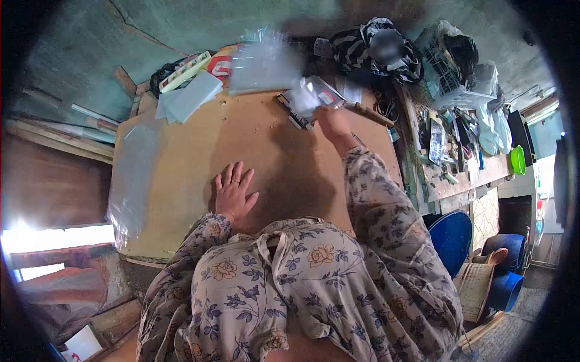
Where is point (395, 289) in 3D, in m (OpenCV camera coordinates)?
(0.122, 0.120, 0.151)

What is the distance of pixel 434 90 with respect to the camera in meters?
0.486

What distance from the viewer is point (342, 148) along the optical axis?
422mm

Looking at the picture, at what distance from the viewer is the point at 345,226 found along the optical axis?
0.476 metres

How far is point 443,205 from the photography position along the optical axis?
49.4 cm

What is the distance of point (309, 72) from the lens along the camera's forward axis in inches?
22.21

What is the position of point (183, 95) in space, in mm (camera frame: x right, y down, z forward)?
(-351, -296, 530)

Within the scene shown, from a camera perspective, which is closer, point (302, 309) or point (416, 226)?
point (302, 309)

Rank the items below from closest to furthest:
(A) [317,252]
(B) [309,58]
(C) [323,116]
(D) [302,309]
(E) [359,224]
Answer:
1. (D) [302,309]
2. (A) [317,252]
3. (E) [359,224]
4. (C) [323,116]
5. (B) [309,58]

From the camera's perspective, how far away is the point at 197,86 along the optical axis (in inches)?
21.06

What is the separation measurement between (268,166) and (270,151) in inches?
1.65

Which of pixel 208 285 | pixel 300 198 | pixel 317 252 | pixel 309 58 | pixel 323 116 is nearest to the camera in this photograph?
pixel 208 285

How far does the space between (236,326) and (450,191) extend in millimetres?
756

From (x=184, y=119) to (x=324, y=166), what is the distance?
467 mm

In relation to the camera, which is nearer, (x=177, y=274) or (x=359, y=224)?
(x=177, y=274)

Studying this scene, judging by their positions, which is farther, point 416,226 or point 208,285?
point 416,226

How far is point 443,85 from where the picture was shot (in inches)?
16.77

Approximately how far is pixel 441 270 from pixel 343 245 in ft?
0.484

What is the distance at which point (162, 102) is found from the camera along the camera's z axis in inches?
20.98

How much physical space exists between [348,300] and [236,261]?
0.467 ft

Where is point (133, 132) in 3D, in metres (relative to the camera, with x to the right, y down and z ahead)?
(-0.565, -0.182, 0.512)

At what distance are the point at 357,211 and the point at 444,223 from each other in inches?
41.08

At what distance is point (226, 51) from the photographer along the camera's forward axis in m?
0.529
